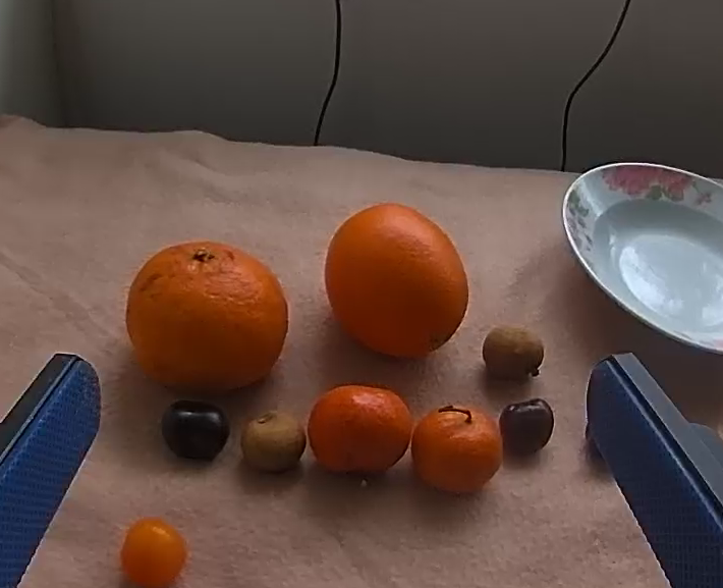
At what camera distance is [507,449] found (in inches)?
10.65

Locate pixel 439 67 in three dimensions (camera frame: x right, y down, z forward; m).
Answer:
(0.071, -0.201, 0.532)

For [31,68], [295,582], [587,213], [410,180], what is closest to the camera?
[295,582]

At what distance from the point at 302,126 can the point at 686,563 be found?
1.763ft

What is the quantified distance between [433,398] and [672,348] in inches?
5.73

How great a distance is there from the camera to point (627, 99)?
55.7 centimetres

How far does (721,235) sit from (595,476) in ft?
0.736

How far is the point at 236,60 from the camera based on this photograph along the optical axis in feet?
1.730

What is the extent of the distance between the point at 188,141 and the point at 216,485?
270 mm

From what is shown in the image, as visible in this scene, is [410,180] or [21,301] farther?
[410,180]

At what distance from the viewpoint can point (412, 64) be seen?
0.529m

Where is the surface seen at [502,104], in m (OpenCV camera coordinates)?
(0.134, -0.174, 0.556)

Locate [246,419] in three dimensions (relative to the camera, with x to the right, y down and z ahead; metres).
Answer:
(-0.050, 0.056, 0.271)

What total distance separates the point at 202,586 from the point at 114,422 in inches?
3.36

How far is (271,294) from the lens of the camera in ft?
0.895

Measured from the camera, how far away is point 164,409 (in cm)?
26.6

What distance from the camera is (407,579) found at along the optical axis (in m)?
0.221

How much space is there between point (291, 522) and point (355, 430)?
45mm

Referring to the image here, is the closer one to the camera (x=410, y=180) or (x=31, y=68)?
(x=410, y=180)

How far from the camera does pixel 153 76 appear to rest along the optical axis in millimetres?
541

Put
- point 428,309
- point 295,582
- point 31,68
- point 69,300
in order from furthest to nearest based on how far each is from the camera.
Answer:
point 31,68
point 69,300
point 428,309
point 295,582

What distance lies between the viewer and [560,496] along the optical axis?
25.1 cm

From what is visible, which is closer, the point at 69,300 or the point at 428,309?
the point at 428,309
